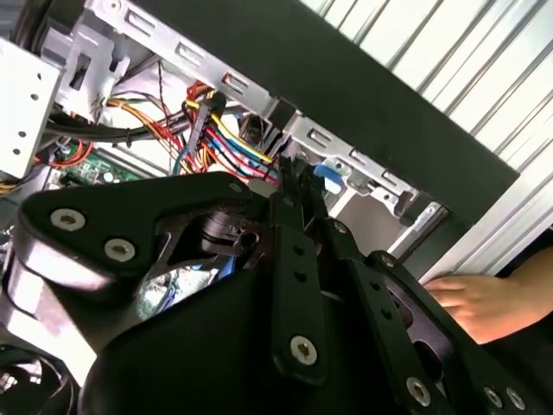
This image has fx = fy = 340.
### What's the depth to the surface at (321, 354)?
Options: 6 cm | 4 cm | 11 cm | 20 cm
6 cm

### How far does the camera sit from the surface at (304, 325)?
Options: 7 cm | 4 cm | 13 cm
7 cm

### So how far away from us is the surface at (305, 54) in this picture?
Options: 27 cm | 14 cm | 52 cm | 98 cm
14 cm

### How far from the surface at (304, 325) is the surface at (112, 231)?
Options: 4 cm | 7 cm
4 cm

